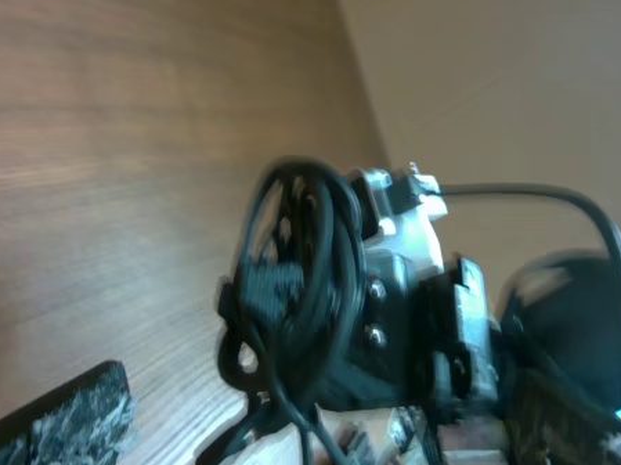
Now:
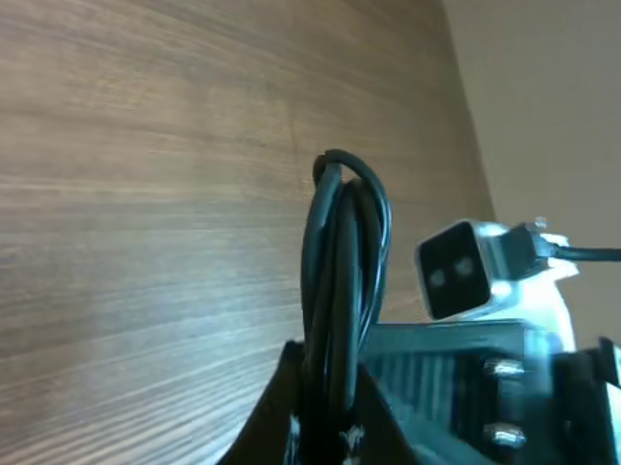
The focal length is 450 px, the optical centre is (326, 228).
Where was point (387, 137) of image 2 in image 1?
[278, 86]
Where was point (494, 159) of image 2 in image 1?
[381, 96]
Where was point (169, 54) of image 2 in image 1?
[38, 23]
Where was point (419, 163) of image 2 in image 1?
[312, 108]
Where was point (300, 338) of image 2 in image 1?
[219, 290]
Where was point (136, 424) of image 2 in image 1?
hidden
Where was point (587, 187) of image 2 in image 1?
[462, 117]
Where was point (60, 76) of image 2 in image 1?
out of view
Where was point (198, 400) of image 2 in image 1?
[132, 362]
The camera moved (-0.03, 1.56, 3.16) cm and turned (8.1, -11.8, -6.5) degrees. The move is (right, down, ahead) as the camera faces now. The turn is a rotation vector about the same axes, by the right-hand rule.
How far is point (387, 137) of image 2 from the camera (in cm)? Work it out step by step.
In image 1: (278, 86)
Lens distortion: small
Corrected for the turn = (278, 86) rotated by (-8.1, 11.8, 6.5) degrees = (383, 154)
Shift in y = 154 - 137 = 17 px
Pixels from centre = 154 - 228 = -74 px
Depth = (focal length * move down - pixels from centre * move ahead) / shift = (450 * 1.56 - (-74) * 3.16) / 17 = (702 - (-233.84)) / 17 = 935.84 / 17 = 55.0 cm
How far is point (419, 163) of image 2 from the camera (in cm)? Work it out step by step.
In image 1: (312, 108)
Lens distortion: small
Corrected for the turn = (312, 108) rotated by (-8.1, 11.8, 6.5) degrees = (415, 177)
Shift in y = 177 - 163 = 14 px
Pixels from centre = 177 - 228 = -51 px
Depth = (focal length * move down - pixels from centre * move ahead) / shift = (450 * 1.56 - (-51) * 3.16) / 14 = (702 - (-161.16)) / 14 = 863.16 / 14 = 61.7 cm
